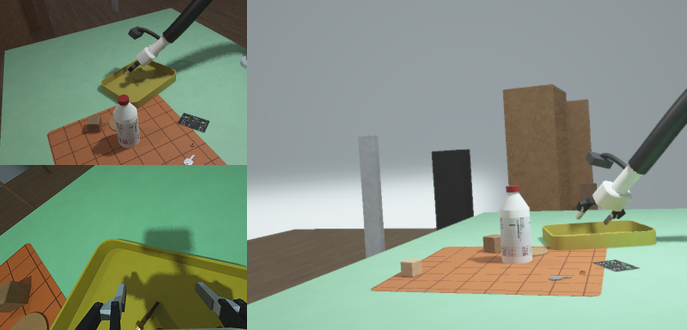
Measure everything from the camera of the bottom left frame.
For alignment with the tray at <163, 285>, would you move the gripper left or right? Right, judging by the image.
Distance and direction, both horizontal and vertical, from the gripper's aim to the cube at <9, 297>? You'd go 248 millimetres left and 56 millimetres down.
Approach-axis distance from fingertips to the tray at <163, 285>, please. 35 millimetres from the fingertips.
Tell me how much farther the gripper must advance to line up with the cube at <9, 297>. 59 millimetres or so.
